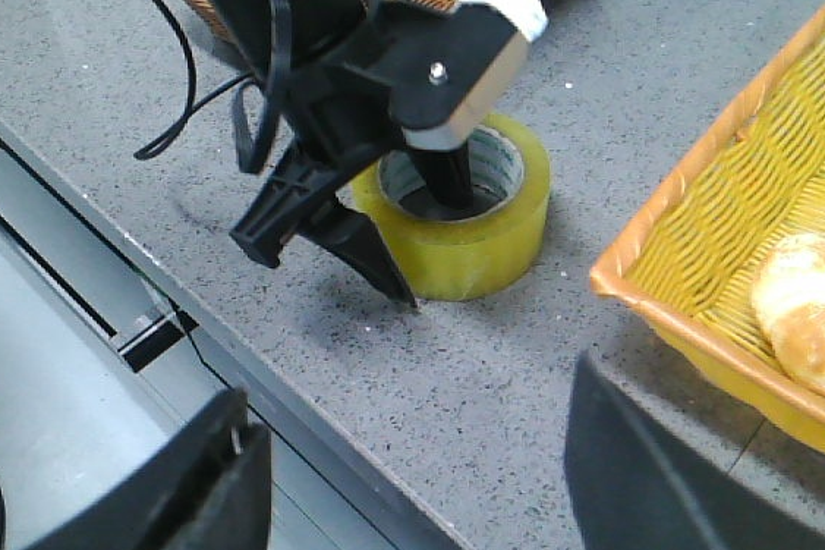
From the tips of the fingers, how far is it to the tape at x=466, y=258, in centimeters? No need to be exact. 25
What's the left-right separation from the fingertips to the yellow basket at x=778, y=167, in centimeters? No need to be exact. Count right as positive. 21
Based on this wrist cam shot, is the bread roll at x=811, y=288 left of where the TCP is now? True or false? false
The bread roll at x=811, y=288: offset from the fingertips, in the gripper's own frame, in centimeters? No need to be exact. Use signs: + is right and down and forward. (17, 6, 19)
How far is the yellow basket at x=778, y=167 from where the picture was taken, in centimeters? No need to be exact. 41
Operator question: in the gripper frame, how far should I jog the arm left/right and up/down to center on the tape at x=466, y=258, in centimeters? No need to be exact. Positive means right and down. (3, 7)
